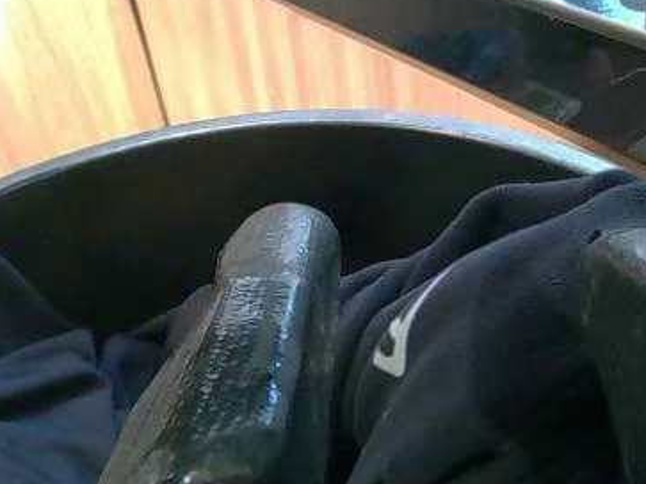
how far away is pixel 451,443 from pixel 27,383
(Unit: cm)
about 14.7cm
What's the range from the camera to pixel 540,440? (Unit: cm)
about 12.3cm
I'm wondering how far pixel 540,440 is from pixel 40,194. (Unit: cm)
about 17.3cm
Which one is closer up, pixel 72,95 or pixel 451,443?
pixel 451,443
